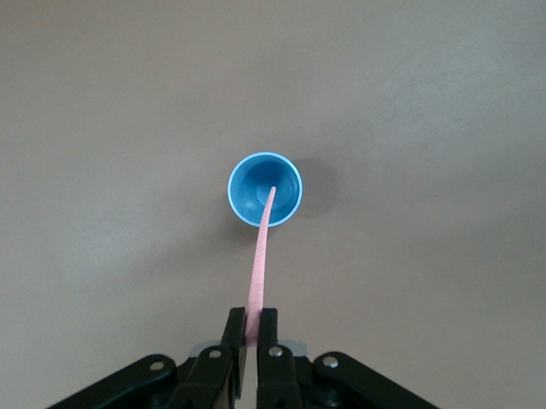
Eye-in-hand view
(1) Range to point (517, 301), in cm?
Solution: 42.2 cm
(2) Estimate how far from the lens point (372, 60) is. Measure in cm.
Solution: 42.8 cm
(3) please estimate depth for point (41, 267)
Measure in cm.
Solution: 48.9 cm
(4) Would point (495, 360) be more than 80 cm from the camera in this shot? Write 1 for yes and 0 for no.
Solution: 0
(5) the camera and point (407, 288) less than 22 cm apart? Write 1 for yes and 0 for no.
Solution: 0
